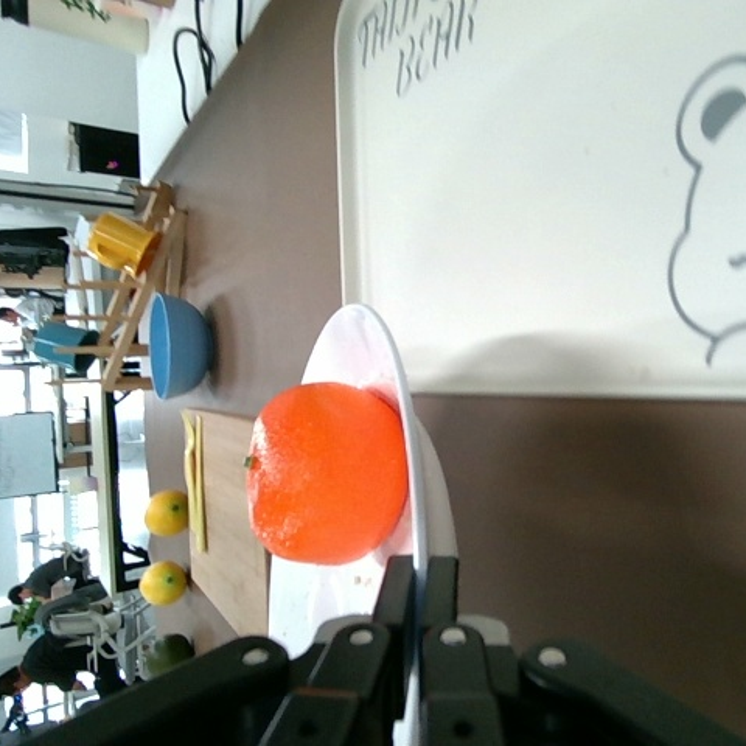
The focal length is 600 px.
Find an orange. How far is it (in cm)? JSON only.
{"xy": [328, 451], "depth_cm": 20.2}
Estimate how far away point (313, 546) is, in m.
0.206
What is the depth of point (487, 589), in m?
0.309
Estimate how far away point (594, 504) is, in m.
0.248
